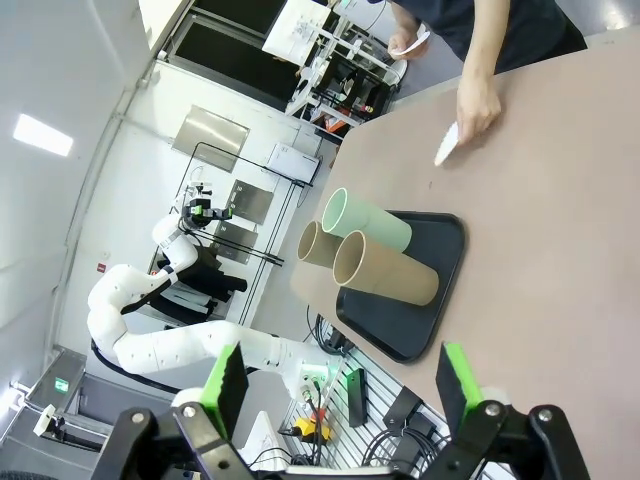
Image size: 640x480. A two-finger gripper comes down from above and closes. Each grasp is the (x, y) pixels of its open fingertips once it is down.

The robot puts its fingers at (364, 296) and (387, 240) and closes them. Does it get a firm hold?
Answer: Yes

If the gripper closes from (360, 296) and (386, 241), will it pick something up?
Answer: Yes

